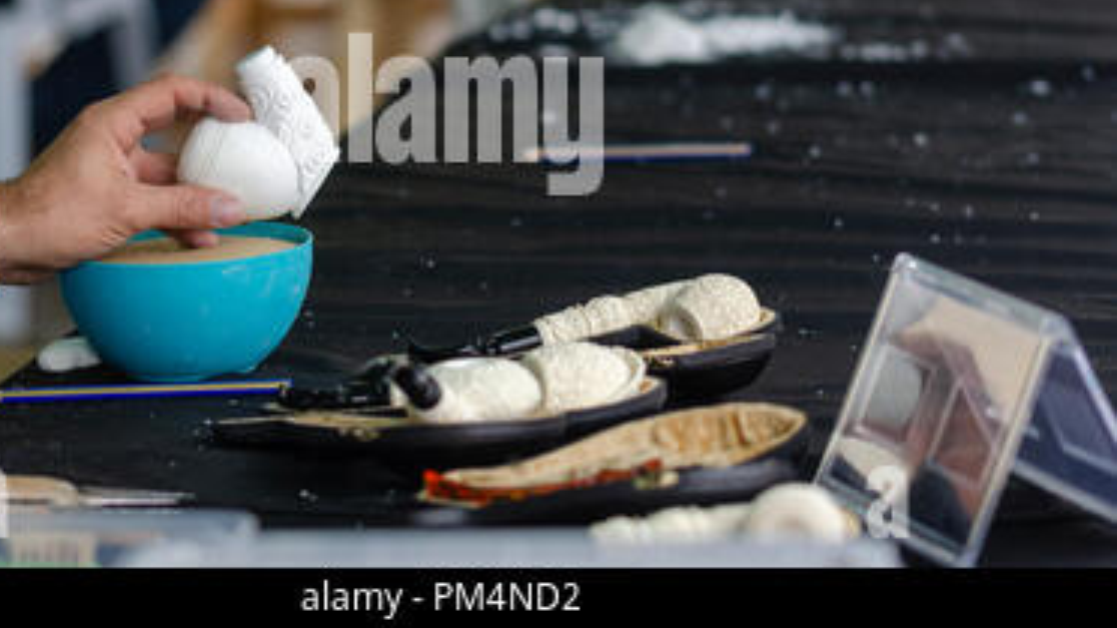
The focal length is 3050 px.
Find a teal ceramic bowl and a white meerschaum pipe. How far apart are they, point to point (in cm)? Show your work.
Teal ceramic bowl: pixel (193, 307), depth ≈ 157.1 cm
White meerschaum pipe: pixel (289, 118), depth ≈ 163.0 cm
Gap across the image ≈ 10.9 cm
Depth gap = 163.0 - 157.1 = 5.9 cm
Distance = √(gap across the image² + depth gap²) = √(10.9² + 5.9²) = 12.4 cm
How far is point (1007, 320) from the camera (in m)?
1.353
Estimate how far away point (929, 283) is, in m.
1.406
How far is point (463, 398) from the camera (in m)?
1.429
